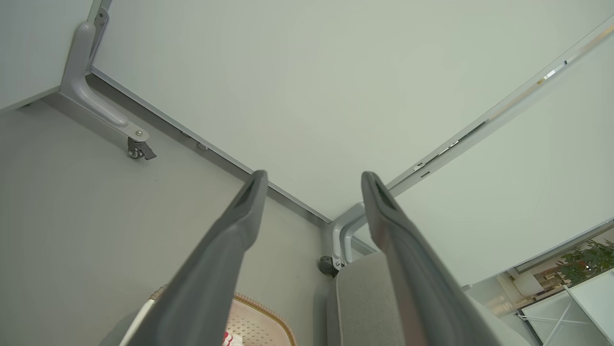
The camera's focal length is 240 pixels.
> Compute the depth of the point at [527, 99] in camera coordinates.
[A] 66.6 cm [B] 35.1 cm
[A]
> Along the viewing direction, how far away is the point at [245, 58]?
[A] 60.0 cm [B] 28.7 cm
[A]
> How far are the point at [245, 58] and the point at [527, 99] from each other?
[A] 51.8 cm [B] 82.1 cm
[B]
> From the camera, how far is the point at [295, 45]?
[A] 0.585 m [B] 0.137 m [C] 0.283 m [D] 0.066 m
[A]
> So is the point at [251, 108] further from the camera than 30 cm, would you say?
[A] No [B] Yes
[B]
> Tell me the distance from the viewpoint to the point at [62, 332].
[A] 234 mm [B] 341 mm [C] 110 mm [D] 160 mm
[B]
